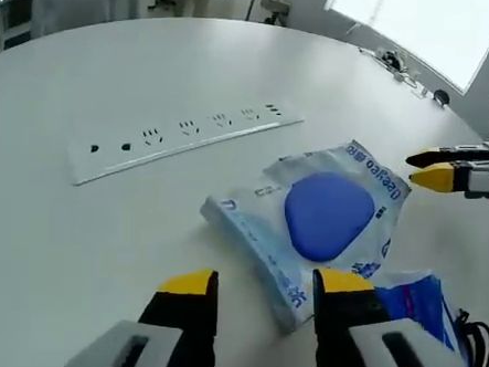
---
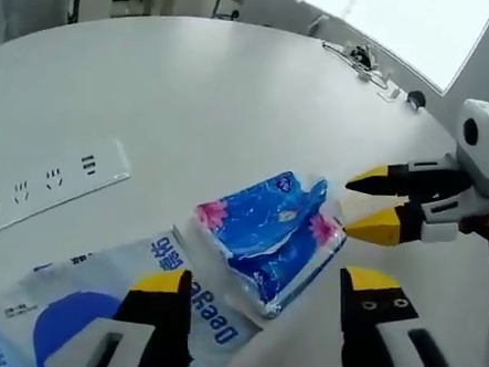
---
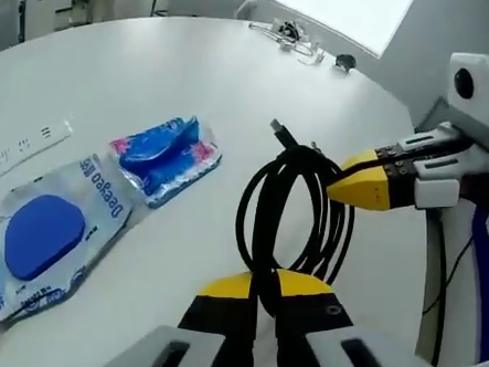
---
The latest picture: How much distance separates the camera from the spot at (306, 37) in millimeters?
1297 millimeters
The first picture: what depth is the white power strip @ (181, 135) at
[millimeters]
231 millimeters
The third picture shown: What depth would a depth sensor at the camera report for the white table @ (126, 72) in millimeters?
404 millimeters
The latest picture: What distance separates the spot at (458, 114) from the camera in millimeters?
116 millimeters
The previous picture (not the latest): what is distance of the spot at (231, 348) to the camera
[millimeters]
130 millimeters
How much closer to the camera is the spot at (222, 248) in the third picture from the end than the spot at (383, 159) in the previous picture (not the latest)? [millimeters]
231 millimeters
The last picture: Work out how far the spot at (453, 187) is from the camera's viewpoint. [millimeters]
104 millimeters
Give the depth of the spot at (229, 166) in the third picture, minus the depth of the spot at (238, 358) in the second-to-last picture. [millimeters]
190 millimeters
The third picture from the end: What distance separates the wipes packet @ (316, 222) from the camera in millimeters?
183 millimeters
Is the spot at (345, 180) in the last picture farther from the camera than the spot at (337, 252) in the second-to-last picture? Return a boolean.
False
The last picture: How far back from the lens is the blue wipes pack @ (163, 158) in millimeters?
273 millimeters
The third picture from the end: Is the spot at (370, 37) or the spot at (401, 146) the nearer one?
The spot at (401, 146)
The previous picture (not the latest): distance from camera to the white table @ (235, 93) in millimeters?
366 millimeters
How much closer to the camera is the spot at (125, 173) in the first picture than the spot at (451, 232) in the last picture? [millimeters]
1079 millimeters
